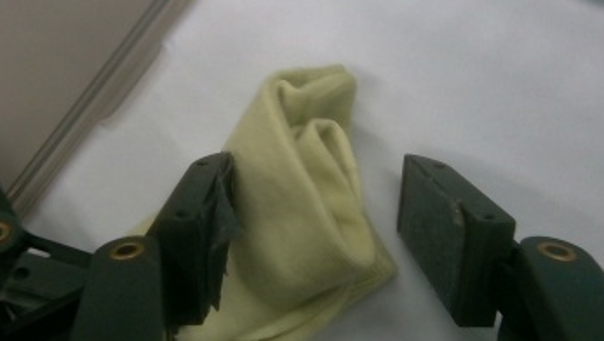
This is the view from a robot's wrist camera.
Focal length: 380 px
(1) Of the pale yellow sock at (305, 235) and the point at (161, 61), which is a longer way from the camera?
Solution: the point at (161, 61)
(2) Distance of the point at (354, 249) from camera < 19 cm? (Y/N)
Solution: Y
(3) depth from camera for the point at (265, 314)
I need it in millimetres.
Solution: about 91 mm
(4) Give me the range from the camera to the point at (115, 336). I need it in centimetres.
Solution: about 5 cm
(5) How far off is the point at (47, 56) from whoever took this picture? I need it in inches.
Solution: about 7 in
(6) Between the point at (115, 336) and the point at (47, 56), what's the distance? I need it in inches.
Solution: about 7 in
